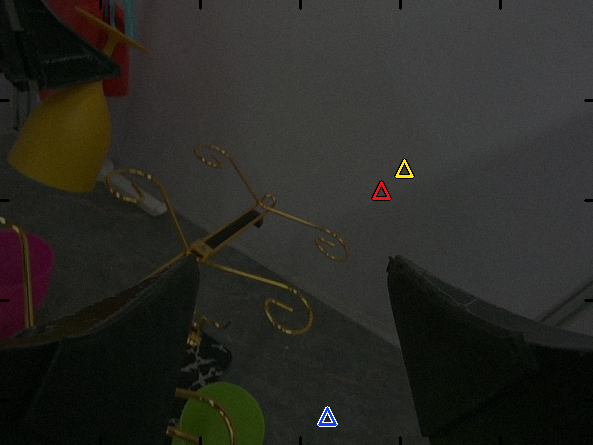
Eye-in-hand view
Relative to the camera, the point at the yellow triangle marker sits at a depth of 24.6 inches.
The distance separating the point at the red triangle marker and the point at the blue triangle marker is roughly 15.5 inches.
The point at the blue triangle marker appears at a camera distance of 23.0 inches.
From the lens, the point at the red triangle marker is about 25.7 inches away.
